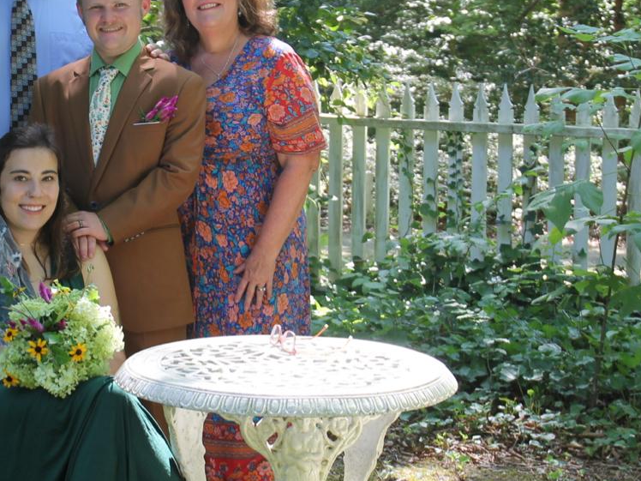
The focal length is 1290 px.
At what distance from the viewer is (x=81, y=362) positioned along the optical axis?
301cm

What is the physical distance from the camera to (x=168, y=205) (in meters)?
3.44

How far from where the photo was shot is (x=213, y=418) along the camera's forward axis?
358cm

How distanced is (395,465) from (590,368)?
91 cm

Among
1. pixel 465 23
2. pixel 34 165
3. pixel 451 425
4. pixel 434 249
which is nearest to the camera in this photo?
pixel 34 165

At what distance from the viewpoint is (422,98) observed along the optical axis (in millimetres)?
10595

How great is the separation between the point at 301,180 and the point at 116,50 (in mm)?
624

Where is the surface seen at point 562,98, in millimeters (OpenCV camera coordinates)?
(958, -569, 5293)

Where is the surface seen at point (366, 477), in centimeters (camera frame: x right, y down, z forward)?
(11, 58, 319)

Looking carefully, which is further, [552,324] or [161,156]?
[552,324]

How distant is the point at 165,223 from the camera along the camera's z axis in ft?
11.4

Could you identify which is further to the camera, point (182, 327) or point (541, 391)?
point (541, 391)

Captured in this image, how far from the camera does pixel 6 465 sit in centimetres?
304

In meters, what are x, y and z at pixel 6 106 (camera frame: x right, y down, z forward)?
(-0.96, -0.41, 3.86)

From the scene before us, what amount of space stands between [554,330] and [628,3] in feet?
19.0

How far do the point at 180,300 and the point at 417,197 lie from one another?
406cm

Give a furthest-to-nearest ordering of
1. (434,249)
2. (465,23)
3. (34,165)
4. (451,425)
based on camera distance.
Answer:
1. (465,23)
2. (434,249)
3. (451,425)
4. (34,165)

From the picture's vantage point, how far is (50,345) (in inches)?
118

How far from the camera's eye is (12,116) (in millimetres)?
3877

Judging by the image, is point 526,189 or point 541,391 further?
point 526,189

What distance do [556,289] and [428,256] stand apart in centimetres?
77

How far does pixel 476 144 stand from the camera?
21.7 ft

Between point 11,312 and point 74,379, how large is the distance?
0.22 m
